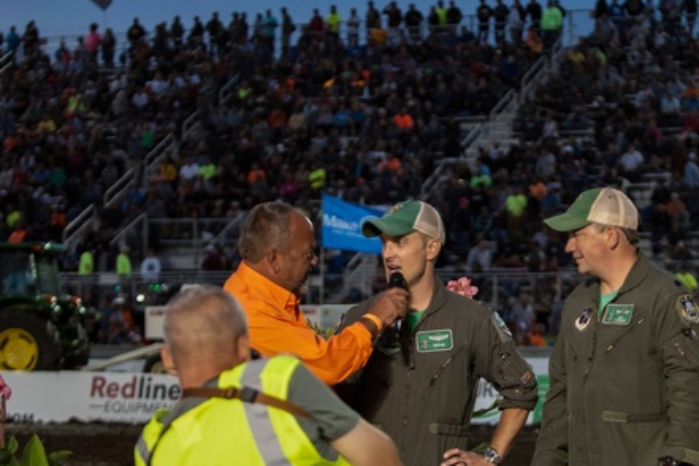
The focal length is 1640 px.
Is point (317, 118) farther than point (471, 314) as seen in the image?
Yes

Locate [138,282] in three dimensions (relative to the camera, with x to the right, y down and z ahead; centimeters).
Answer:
(-367, 88, 2899)

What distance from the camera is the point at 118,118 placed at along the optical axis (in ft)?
124

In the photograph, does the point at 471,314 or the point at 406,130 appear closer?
the point at 471,314

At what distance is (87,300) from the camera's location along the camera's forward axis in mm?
29351

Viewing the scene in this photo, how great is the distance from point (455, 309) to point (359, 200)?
24.8 meters

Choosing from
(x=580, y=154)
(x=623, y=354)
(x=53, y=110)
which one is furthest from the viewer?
(x=53, y=110)

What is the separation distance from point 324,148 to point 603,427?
2794 centimetres

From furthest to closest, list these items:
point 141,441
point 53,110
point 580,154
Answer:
point 53,110 > point 580,154 > point 141,441

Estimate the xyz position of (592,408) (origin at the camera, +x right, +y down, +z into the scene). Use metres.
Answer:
(0.92, 0.67, 6.19)

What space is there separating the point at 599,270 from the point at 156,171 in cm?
2906

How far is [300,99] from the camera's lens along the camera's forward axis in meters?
36.6

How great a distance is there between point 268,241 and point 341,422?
1888 millimetres

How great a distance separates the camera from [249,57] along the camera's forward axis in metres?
39.1

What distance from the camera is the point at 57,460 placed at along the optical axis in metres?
8.88

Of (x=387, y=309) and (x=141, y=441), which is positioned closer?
(x=141, y=441)

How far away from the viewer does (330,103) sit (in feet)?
118

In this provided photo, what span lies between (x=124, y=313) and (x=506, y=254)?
6.56 m

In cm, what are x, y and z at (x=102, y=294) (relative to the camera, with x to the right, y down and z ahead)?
(-437, 109, 2941)

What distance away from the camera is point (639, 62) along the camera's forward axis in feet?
116

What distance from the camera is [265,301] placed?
6.00 metres

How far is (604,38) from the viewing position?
1430 inches

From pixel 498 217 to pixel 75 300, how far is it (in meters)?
8.42
